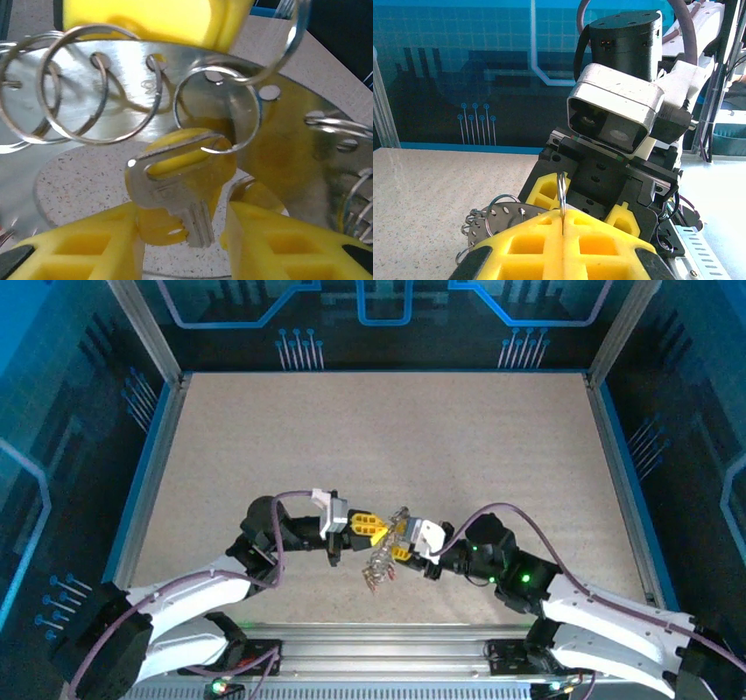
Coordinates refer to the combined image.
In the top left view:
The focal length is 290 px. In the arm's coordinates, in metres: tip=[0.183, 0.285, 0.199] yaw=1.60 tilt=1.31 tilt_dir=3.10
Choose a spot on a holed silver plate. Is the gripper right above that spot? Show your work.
Holed silver plate: pixel (312, 158)
Where the gripper would land: (186, 215)
Offset right in the image ≈ 0.024 m
Offset up in the image ≈ 0.000 m
Image right, in the arm's axes = (cos(yaw), sin(yaw)) = (cos(1.60), sin(1.60)) = (-0.029, 1.000)
Image up, in the arm's axes = (-sin(yaw), cos(yaw)) = (-1.000, -0.029)
Move = offset right * image right + offset up * image up = 0.024 * (-0.029, 1.000) + 0.000 * (-1.000, -0.029) = (-0.001, 0.024) m
New position = tip + move = (0.183, 0.285) + (-0.001, 0.024) = (0.182, 0.309) m
Distance to move = sqrt((-0.001)^2 + 0.024^2) = 0.024 m
Lined up (within 0.02 m)? 0.024 >= 0.02, so no
